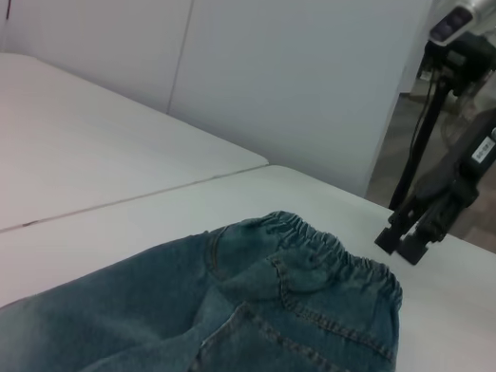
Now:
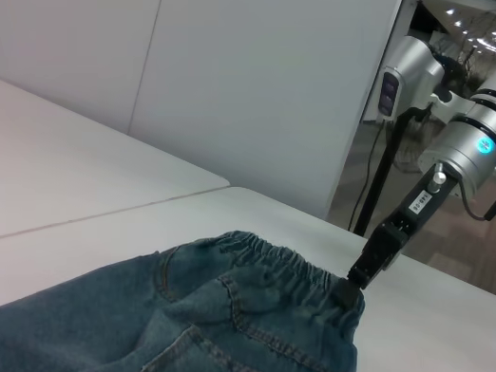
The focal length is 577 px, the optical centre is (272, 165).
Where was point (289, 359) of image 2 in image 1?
[336, 335]
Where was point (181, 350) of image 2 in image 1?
[235, 326]
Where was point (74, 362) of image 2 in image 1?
[137, 336]
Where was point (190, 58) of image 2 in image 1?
[228, 38]
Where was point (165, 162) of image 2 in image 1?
[206, 142]
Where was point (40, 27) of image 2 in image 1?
[81, 10]
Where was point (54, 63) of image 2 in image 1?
[96, 45]
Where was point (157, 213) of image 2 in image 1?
[201, 193]
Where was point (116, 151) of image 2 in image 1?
[158, 131]
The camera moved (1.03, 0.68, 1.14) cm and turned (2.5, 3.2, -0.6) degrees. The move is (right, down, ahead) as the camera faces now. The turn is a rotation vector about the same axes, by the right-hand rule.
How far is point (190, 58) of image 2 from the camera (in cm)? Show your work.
In image 1: (228, 38)
Lens distortion: small
With the camera's turn undone = (228, 38) rotated by (-2.5, -3.2, 0.6) degrees = (197, 63)
Disparity in x = 197 − 190 = 7 px, too small to triangulate
Depth by eye ≈ 96.8 cm
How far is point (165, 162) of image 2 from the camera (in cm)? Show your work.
In image 1: (206, 142)
Lens distortion: small
With the camera's turn undone = (206, 142) rotated by (-2.5, -3.2, 0.6) degrees = (173, 166)
Disparity in x = 173 − 165 = 8 px, too small to triangulate
Depth by eye ≈ 89.7 cm
